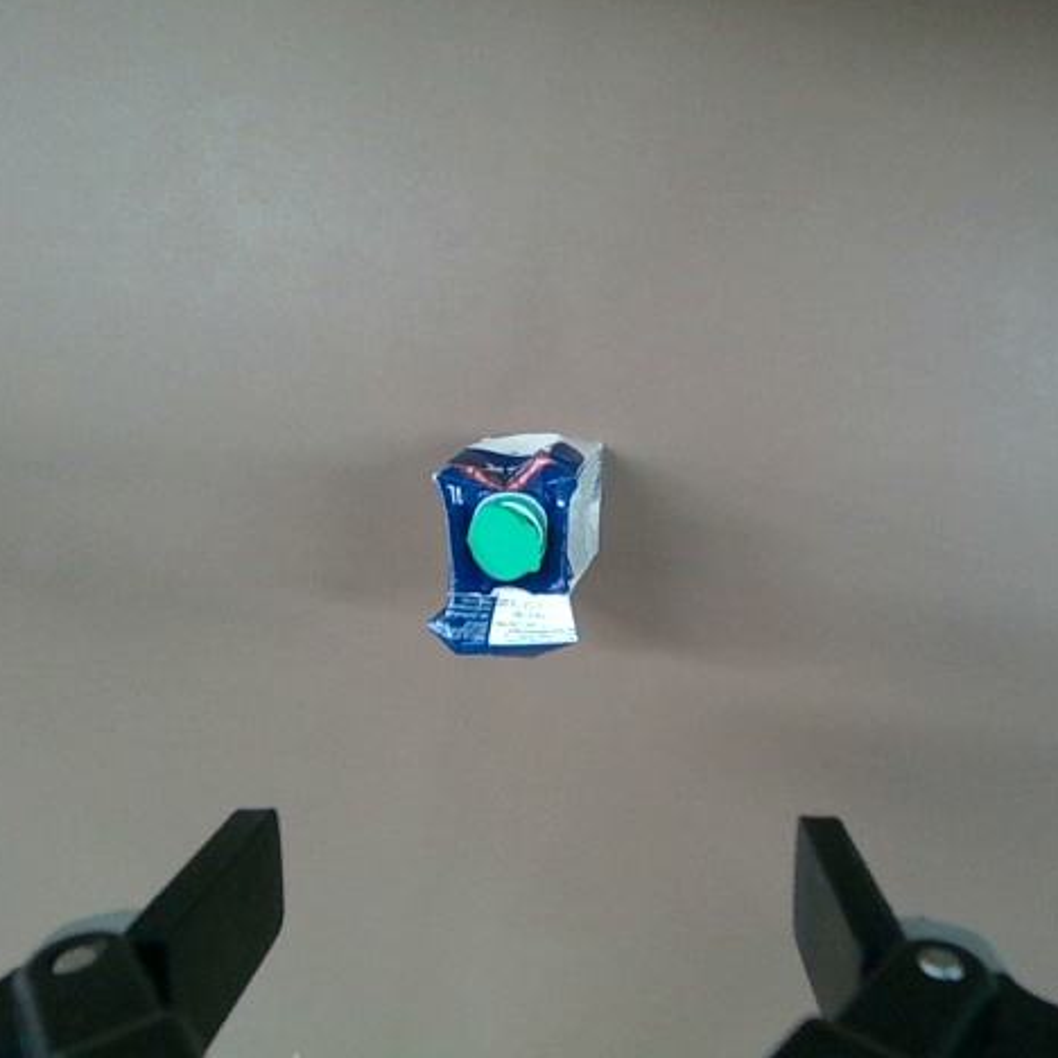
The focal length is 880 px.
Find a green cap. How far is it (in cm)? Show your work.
Location: (505, 532)
Endpoints: (507, 493), (507, 579)
Size in the image = 579 - 493 = 86 px
Actual size ~ 3.4 cm
Distance = focal length * actual size / size in the image = 880 * 3.4 / 86 = 34.8 cm
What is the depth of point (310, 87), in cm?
51.0
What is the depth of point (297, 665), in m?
0.57
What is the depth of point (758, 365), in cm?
52.6
